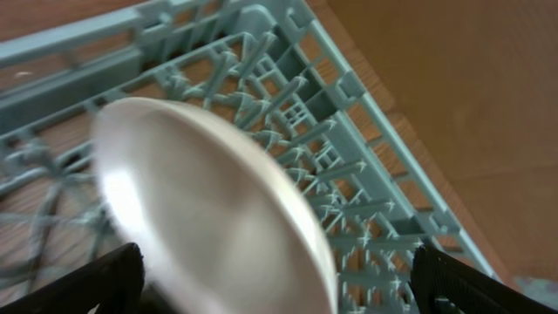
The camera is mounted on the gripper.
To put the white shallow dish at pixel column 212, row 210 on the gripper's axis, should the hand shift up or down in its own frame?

Down

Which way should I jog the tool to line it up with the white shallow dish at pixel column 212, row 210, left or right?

Left

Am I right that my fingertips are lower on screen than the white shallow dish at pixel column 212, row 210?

Yes

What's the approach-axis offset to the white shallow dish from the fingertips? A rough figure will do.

7 centimeters

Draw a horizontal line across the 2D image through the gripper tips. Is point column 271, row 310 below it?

Yes

